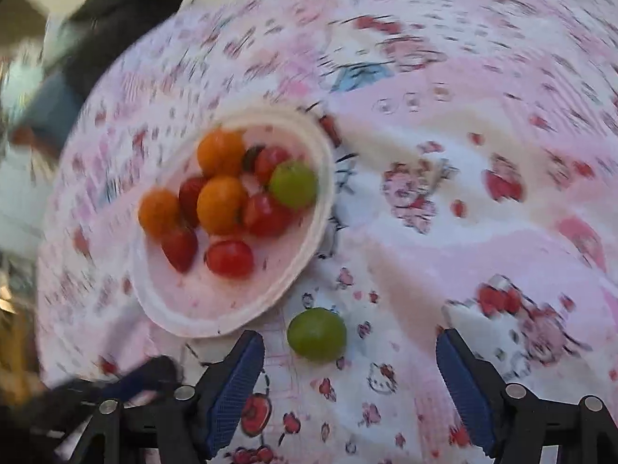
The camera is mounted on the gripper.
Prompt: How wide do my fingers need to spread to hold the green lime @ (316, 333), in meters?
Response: 0.033 m

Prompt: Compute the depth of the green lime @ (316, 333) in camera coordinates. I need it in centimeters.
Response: 15.3 cm

